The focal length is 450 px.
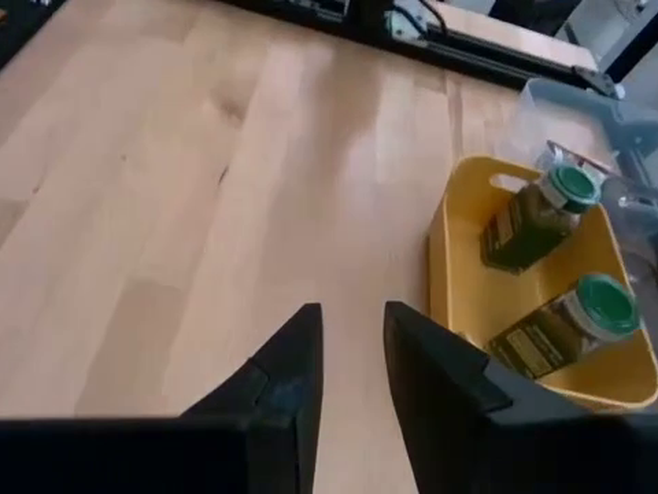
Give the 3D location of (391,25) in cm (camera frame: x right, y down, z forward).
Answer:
(8.6, -30.9, 62.2)

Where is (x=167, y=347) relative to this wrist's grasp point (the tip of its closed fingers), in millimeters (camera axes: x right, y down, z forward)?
(-124, 55, 211)

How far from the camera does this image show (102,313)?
323 mm

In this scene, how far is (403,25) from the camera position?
63.8 cm

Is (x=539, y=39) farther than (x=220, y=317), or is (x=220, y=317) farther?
(x=539, y=39)

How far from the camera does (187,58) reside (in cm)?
51.7

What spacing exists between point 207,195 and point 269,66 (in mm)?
225

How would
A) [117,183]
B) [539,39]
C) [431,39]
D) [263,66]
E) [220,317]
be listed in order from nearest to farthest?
[220,317], [117,183], [263,66], [431,39], [539,39]

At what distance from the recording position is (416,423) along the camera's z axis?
0.086 m

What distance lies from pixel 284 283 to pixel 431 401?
0.302 meters

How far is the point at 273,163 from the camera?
1.484 ft

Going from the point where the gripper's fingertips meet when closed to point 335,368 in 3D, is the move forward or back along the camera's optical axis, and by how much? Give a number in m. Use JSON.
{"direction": "forward", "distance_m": 0.233}

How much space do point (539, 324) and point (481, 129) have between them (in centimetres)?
32.2

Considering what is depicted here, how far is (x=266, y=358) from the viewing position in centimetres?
7.3

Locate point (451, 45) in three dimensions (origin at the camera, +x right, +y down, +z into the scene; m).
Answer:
(0.180, -0.296, 0.660)

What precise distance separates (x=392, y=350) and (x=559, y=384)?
0.336 meters

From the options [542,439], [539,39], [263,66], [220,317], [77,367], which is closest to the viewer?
[542,439]

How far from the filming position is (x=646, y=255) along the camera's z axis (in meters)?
0.492

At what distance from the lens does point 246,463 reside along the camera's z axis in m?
0.034

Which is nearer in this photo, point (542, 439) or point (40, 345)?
point (542, 439)

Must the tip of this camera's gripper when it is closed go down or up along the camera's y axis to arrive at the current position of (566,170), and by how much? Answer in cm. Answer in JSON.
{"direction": "up", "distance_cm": 8.1}

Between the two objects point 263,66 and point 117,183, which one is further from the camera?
point 263,66

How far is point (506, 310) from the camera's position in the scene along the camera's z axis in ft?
1.347

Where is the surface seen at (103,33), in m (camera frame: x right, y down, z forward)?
(-0.266, -0.252, 0.509)

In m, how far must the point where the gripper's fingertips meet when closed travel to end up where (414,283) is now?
0.307

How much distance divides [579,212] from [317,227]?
0.721 feet

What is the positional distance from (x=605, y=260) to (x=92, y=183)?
0.455m
